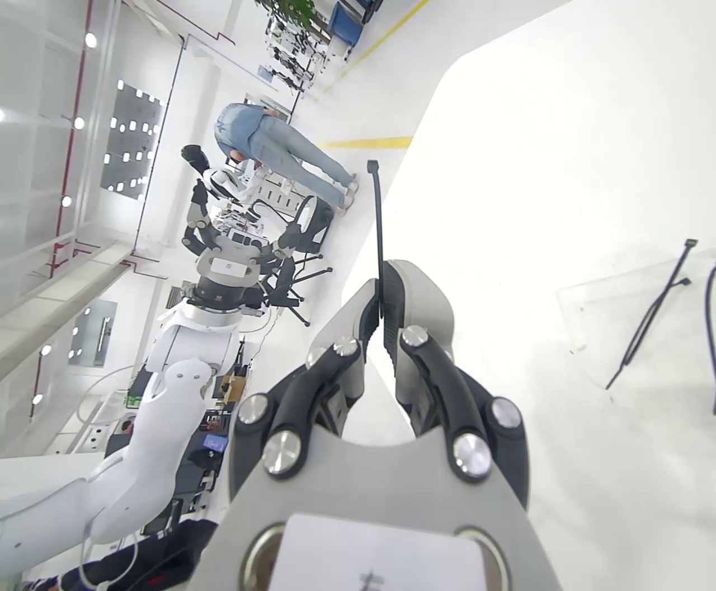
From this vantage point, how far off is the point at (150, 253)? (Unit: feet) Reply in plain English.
Somewhere near 18 feet.
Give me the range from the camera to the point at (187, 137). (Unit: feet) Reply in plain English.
I'd estimate 18 feet.
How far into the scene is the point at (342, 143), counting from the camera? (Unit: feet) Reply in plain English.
It's about 12 feet away.
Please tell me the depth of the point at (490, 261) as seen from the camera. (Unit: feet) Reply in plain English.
Its depth is about 1 foot.
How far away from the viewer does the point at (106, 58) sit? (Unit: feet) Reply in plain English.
Roughly 15 feet from the viewpoint.
